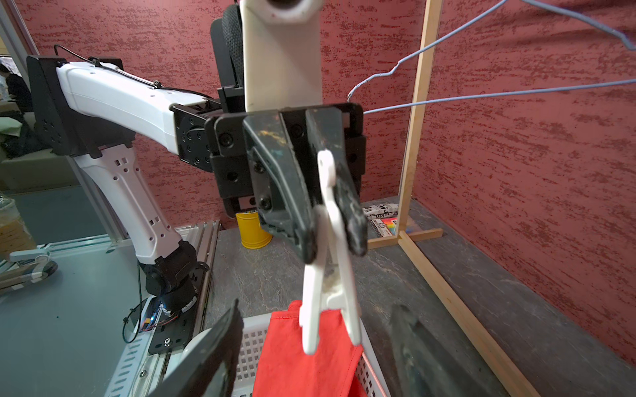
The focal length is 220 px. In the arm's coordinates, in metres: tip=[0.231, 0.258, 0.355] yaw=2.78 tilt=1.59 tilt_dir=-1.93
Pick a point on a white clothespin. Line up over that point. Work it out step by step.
White clothespin: at (329, 220)
Spot straight below the gripper: (315, 321)
Error right in the image ≈ 0.005 m
Error up in the image ≈ 0.006 m
Image right, in the arm's axes = (cos(yaw), sin(yaw)) = (cos(2.78), sin(2.78)) = (-0.935, 0.354)
Image up, in the arm's axes = (-sin(yaw), cos(yaw)) = (-0.354, -0.935)
Move = error right · image right + error up · image up = 0.005 · (-0.935, 0.354) + 0.006 · (-0.354, -0.935) = (-0.007, -0.004) m
New position = tip + move = (0.231, 0.258) + (-0.007, -0.004) = (0.224, 0.254) m
Distance to move = √((-0.007)² + (-0.004)²) = 0.008 m
Lined up already (within 0.02 m)? 0.008 < 0.02, so yes
